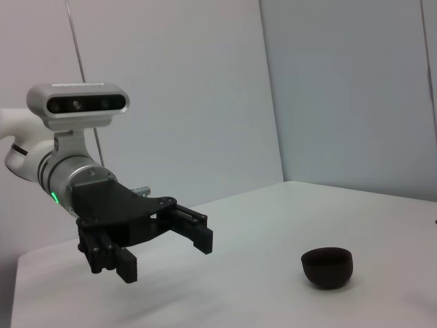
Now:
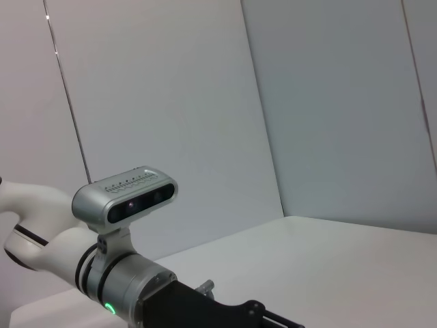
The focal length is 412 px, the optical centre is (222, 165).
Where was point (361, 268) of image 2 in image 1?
[356, 229]
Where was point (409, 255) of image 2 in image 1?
[403, 218]
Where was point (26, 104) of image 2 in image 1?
[35, 55]
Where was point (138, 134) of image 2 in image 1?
[144, 91]
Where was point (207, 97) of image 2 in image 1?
[215, 58]
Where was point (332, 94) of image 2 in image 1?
[340, 61]
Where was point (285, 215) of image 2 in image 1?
[284, 180]
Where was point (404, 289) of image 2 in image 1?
[397, 247]
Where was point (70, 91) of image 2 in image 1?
[79, 44]
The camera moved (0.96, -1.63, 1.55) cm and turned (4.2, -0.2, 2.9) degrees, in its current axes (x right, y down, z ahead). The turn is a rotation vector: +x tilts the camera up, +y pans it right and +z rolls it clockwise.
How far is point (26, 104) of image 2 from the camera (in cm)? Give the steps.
In image 1: (35, 55)
Lens distortion: small
With the camera's turn undone = (35, 55) rotated by (-4.2, 0.2, -2.9) degrees = (35, 96)
Parallax in x = 35 − 26 = 9 px, too small to triangulate
Depth ≈ 72.5 cm
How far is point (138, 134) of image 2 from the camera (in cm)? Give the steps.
In image 1: (144, 91)
Lens distortion: small
With the camera's turn undone = (144, 91) rotated by (-4.2, 0.2, -2.9) degrees = (143, 126)
Parallax in y = 126 − 134 = -8 px, too small to triangulate
Depth ≈ 81.0 cm
